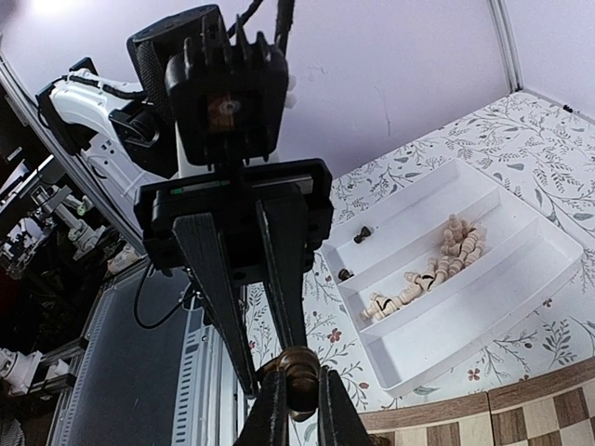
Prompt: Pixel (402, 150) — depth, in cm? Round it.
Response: 61 centimetres

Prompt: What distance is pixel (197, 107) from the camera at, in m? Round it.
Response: 0.09 metres

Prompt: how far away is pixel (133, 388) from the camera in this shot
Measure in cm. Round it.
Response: 46 centimetres

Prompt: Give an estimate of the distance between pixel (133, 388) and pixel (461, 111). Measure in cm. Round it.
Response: 90 centimetres

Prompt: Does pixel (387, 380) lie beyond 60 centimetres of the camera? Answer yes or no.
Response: no

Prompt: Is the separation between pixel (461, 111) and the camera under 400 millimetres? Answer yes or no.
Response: no

